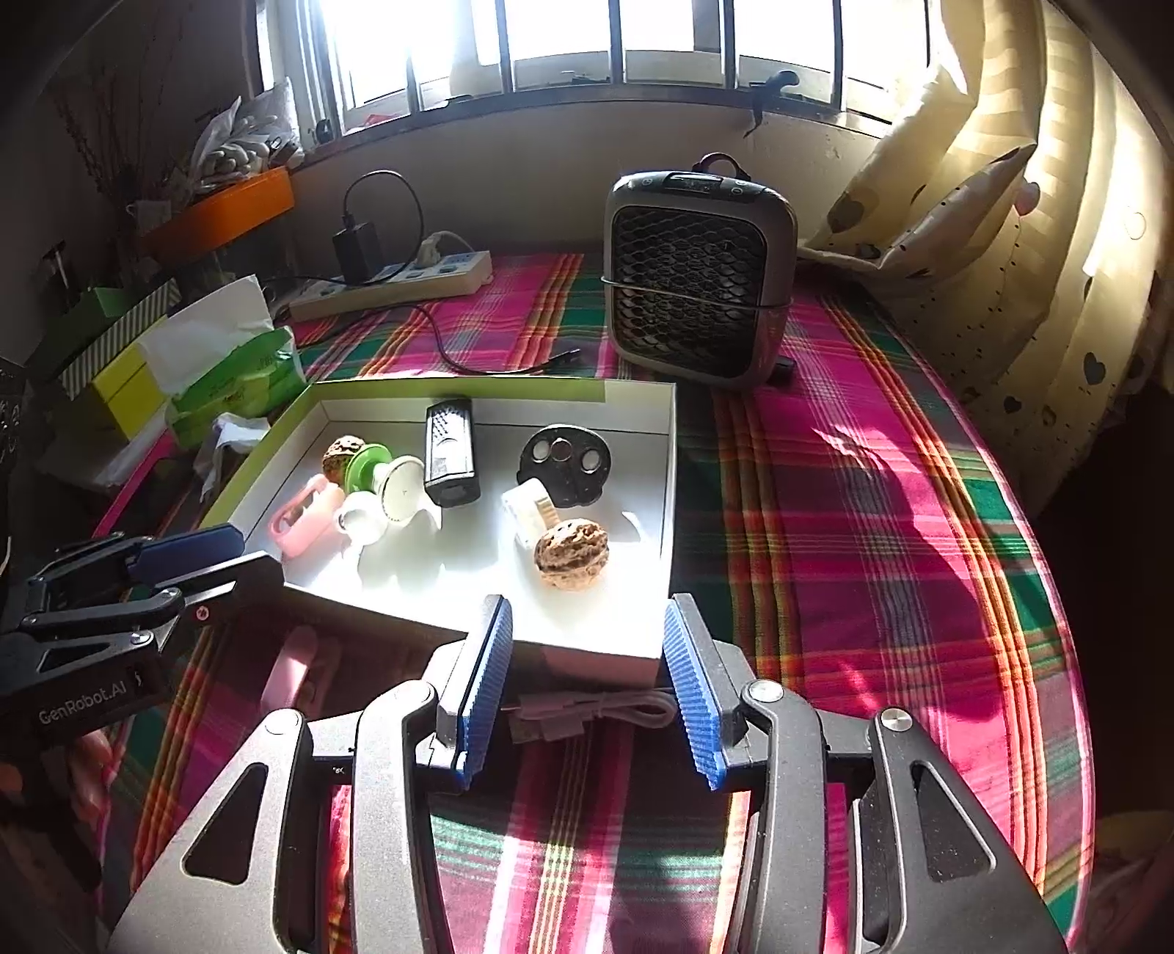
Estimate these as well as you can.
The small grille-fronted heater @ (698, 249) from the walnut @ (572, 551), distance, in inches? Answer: 6.9
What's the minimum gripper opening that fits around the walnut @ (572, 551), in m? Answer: 0.029
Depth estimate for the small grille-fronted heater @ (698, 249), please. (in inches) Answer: 8.5
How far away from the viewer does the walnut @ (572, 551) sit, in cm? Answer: 17.2
